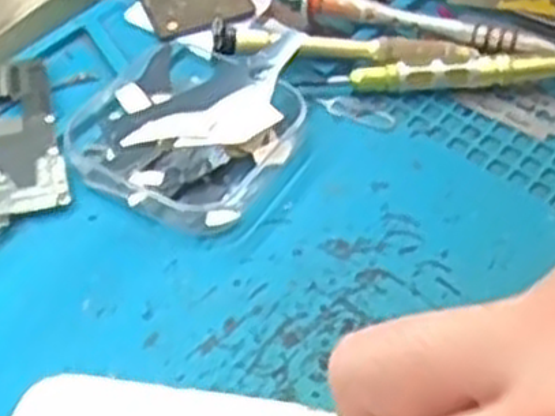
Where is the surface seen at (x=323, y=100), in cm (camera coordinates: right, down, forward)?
(1.6, -3.7, 35.3)

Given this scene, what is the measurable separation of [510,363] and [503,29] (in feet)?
0.652

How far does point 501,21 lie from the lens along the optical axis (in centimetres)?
36.7

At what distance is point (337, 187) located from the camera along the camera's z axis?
12.88 inches

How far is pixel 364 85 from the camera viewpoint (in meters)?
0.351

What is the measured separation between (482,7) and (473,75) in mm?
33

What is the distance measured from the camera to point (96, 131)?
1.111ft

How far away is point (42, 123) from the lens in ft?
1.127

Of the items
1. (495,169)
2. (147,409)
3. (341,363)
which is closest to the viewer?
(341,363)

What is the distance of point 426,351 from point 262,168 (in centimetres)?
13.9

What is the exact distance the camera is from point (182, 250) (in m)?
0.315

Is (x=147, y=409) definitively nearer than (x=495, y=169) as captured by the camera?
Yes

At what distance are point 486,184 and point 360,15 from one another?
3.29 inches

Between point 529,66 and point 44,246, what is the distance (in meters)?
0.170

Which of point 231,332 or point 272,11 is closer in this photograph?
point 231,332

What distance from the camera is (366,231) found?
0.316 m

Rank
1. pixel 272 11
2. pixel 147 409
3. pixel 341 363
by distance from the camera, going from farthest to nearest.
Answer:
pixel 272 11 → pixel 147 409 → pixel 341 363

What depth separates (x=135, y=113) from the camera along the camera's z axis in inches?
13.38

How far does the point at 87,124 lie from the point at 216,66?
47mm

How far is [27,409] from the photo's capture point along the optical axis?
0.883 ft

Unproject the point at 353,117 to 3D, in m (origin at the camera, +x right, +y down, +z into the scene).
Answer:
(0.026, -0.031, 0.348)

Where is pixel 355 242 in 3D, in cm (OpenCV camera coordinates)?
(2.4, 1.0, 31.4)
